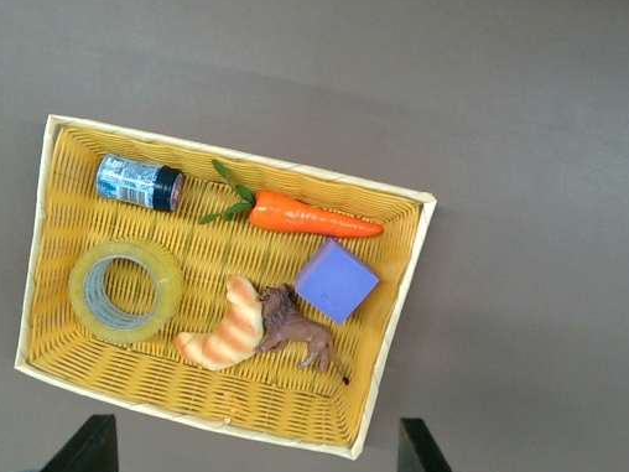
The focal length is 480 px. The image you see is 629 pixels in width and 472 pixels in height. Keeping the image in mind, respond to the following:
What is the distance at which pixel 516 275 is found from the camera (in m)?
0.546

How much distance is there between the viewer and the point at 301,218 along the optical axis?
502 millimetres

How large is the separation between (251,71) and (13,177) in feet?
0.981

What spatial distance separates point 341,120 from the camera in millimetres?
527

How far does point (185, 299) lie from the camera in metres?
0.547

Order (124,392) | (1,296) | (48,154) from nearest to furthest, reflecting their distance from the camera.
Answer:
(48,154)
(124,392)
(1,296)

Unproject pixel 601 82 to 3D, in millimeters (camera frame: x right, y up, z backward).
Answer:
(303, 162, -524)

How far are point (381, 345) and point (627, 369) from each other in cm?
30.1

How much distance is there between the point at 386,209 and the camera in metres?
0.506

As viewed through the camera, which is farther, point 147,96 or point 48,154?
point 147,96

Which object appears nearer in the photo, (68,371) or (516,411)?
(68,371)

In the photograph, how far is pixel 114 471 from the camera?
14.5 centimetres

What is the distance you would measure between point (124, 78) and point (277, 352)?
0.350 metres

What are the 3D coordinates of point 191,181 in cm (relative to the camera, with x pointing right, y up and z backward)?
(-13.7, 6.0, -52.8)

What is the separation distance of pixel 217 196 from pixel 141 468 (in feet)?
1.155

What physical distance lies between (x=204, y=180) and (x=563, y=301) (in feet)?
1.398

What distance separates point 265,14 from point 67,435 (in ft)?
1.799

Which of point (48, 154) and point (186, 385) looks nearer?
point (48, 154)

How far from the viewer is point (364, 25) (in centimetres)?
51.6

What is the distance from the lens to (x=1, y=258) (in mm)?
544

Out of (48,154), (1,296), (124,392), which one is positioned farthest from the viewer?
(1,296)

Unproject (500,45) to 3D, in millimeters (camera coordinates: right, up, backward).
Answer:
(196, 201, -519)

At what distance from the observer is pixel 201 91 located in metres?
0.524
